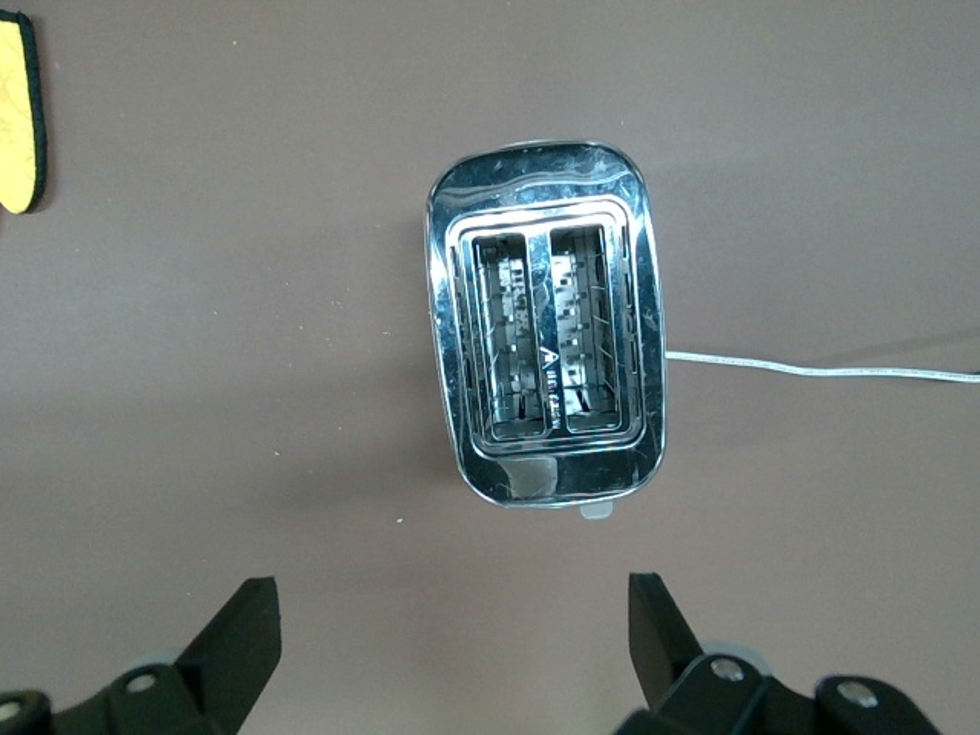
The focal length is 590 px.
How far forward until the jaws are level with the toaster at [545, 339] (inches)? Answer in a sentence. The toaster at [545, 339] lies ahead of the gripper tips, along the gripper axis, by 9.8 in.
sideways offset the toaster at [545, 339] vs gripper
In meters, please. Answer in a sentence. The left/right displacement of the toaster at [545, 339] relative to the tool tip is 0.049 m right.
